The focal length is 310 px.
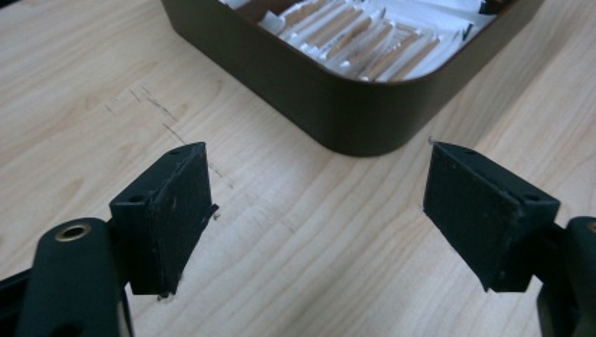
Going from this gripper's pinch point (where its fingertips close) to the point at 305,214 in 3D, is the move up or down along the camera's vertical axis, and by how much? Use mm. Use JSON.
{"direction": "down", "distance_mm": 24}

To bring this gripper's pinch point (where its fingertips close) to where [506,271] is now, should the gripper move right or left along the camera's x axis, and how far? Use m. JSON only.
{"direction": "right", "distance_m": 0.041}

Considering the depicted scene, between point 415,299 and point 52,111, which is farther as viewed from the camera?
point 52,111

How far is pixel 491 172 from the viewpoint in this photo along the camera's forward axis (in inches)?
3.15

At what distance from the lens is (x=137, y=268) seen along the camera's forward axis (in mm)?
72

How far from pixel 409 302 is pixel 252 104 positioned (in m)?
0.160

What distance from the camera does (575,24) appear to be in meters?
0.252

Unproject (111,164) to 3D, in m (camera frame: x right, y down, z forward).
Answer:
(-0.123, -0.002, 0.200)

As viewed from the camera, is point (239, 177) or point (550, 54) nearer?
point (239, 177)

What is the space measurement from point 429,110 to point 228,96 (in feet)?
0.456

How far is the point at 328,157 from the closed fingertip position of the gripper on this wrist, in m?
0.085

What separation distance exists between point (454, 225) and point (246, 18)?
14.8 centimetres

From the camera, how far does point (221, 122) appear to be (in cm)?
21.4

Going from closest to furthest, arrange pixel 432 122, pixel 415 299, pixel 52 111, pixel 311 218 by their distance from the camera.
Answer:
pixel 415 299 → pixel 311 218 → pixel 432 122 → pixel 52 111

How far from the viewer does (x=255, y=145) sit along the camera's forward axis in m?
0.203

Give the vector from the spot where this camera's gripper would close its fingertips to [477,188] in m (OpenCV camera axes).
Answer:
(0.037, 0.003, -0.032)

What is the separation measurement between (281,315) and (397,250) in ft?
0.227

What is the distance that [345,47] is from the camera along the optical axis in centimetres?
16.9

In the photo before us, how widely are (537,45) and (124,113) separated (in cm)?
32.3

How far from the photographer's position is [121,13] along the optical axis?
0.943 ft

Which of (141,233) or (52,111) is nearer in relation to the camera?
(141,233)

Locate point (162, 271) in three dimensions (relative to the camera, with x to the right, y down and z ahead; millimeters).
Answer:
(-32, 25, 73)

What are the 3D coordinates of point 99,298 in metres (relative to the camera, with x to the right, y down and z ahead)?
(-0.033, 0.022, 0.050)

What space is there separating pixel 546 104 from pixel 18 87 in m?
0.396

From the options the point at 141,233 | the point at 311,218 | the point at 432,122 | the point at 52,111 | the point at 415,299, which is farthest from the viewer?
the point at 52,111

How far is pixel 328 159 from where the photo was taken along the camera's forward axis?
0.195 metres

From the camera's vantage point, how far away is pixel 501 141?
0.645 feet
